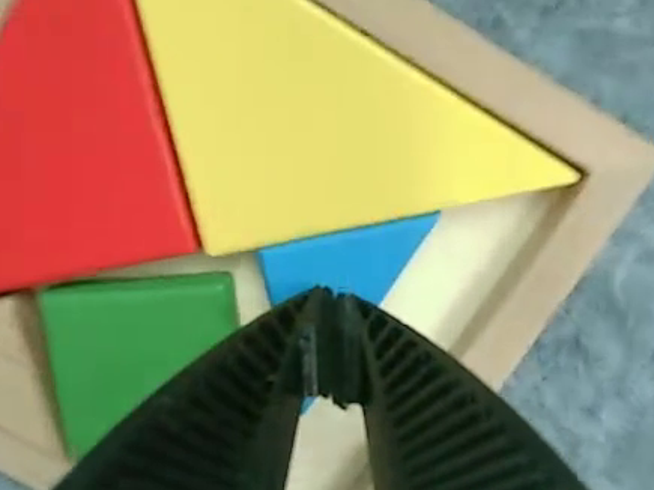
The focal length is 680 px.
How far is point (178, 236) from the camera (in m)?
0.125
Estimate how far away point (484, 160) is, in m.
0.122
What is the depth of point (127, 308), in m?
0.127
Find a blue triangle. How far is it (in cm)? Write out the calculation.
Pixel: (339, 256)
Endpoints: (265, 287), (411, 257)
Span in the image = sqrt((411 - 265)^2 + (287 - 257)^2) = 149 px
Physical span ≈ 2.8 cm
Distance from the camera = focal length * physical span / span in the image = 680 * 2.8 / 149 = 12.8 cm
